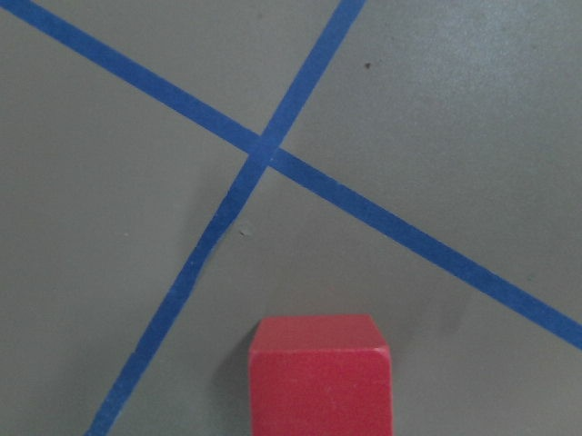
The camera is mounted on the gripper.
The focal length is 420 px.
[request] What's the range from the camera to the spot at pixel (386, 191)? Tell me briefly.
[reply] Looks like 7.6 inches.
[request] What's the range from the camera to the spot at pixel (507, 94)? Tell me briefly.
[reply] Looks like 7.4 inches.
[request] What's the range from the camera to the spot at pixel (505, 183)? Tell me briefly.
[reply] Looks like 7.5 inches.
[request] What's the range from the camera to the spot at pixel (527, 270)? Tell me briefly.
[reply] Looks like 7.5 inches.
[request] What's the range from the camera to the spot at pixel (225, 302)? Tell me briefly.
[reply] Looks like 7.9 inches.
